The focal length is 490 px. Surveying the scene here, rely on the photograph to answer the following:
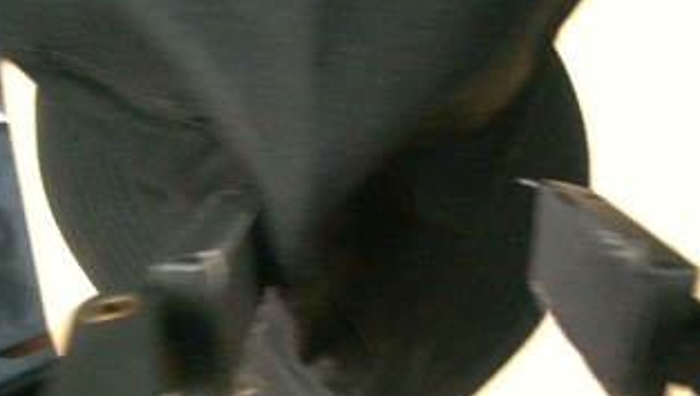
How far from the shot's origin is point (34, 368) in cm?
36.3

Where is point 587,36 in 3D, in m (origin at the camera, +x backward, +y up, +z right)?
(-0.393, 0.132, 0.194)

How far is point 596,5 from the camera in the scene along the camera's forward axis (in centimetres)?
39.8

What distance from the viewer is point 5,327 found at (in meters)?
0.378

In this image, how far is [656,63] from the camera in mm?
385

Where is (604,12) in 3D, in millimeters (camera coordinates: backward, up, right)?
(-397, 154, 211)

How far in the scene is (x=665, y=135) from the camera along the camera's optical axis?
1.224 ft

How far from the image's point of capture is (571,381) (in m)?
0.337

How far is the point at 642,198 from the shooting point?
14.32 inches

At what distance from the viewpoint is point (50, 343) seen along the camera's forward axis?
14.95 inches

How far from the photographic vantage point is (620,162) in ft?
1.215
